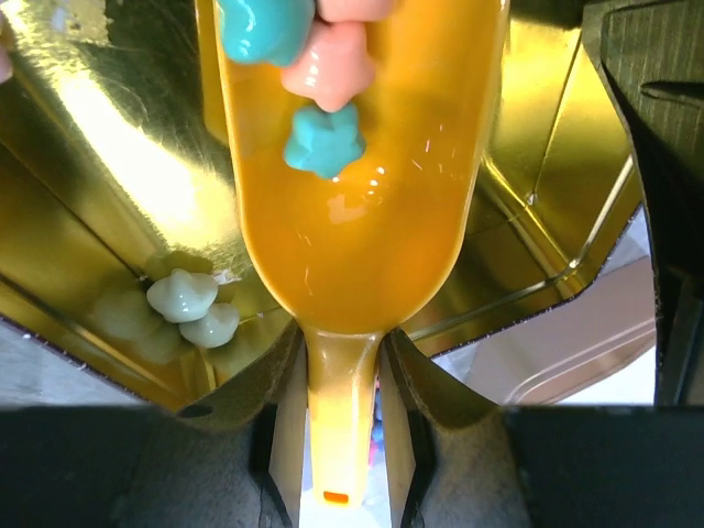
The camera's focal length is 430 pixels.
**Question:** Farther one, the spot at pixel (567, 228) or the spot at pixel (174, 117)? Reply in plain English.
**Answer:** Farther: the spot at pixel (567, 228)

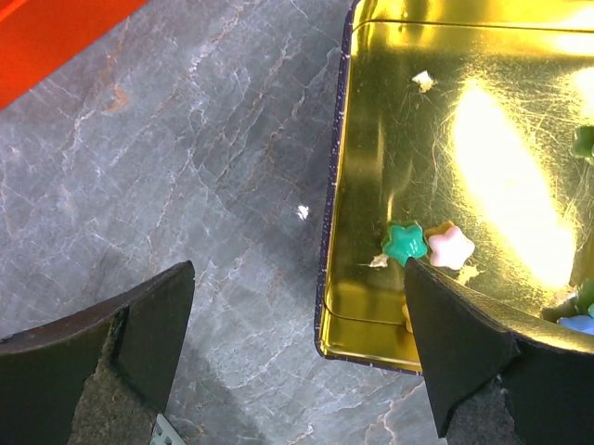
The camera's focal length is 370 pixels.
**Question:** Farther one, the spot at pixel (552, 258) or the spot at pixel (73, 207)? Reply in plain English.
**Answer:** Farther: the spot at pixel (73, 207)

